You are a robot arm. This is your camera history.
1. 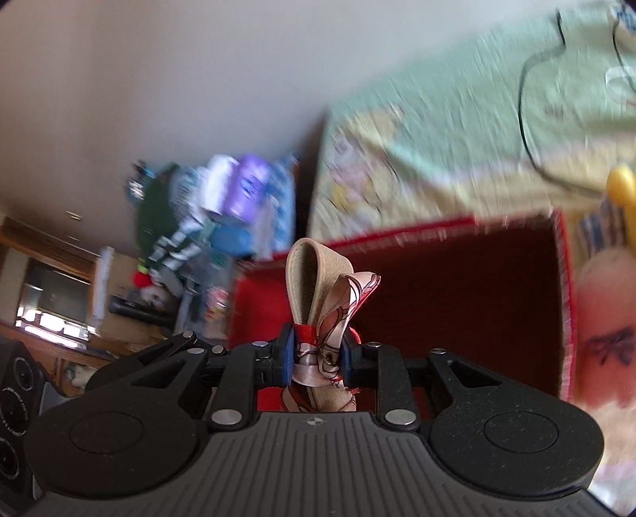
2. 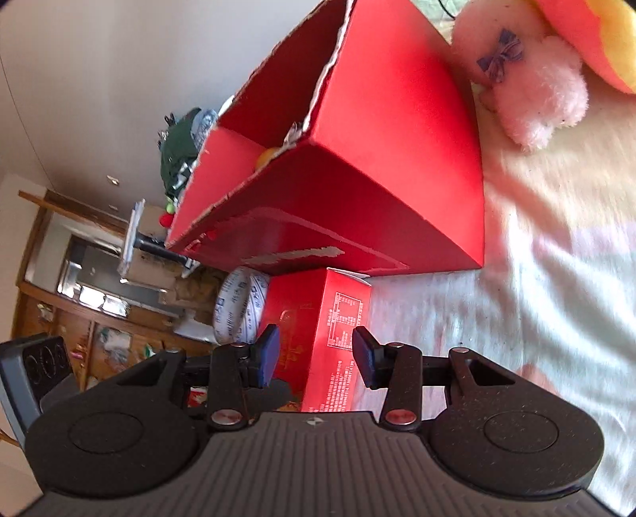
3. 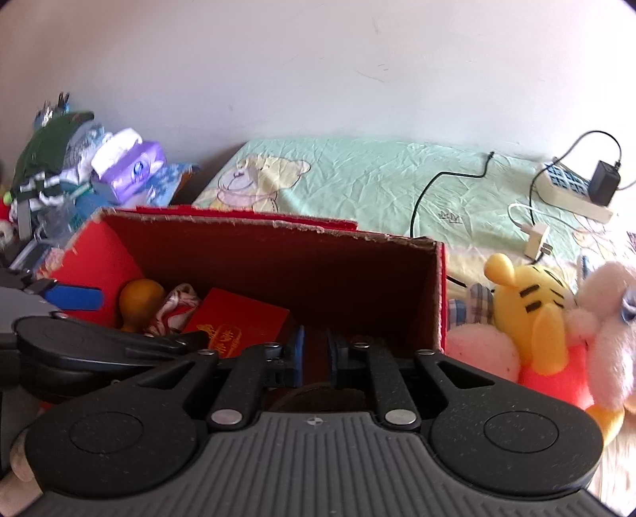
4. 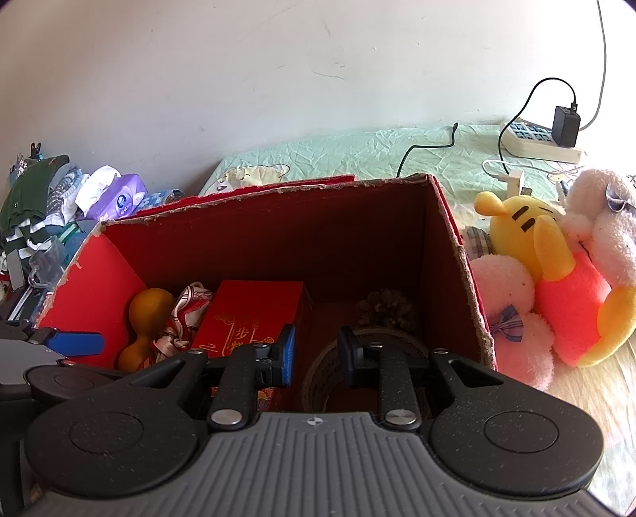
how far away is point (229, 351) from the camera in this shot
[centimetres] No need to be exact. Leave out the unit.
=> 21
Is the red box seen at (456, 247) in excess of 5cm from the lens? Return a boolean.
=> true
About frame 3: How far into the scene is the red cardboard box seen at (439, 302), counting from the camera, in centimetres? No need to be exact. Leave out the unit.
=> 13
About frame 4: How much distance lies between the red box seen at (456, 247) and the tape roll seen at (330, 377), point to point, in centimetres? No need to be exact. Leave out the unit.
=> 12
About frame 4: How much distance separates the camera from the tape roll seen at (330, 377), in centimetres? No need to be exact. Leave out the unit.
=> 20
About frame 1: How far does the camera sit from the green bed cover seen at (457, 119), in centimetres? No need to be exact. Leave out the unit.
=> 32
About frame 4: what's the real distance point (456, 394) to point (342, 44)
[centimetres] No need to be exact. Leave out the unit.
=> 57
